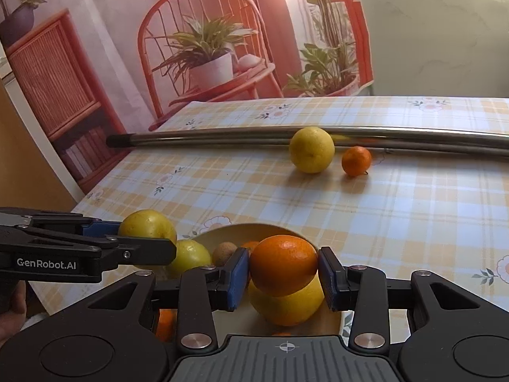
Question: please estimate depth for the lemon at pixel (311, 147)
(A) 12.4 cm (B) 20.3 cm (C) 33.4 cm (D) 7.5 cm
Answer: C

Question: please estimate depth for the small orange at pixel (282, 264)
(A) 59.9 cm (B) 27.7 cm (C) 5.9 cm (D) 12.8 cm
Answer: D

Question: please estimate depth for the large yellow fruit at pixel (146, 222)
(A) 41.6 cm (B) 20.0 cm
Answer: B

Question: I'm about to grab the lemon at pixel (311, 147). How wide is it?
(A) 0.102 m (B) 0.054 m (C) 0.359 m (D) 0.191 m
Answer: B

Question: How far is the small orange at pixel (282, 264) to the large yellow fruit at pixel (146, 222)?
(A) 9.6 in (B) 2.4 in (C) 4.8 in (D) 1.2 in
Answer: C

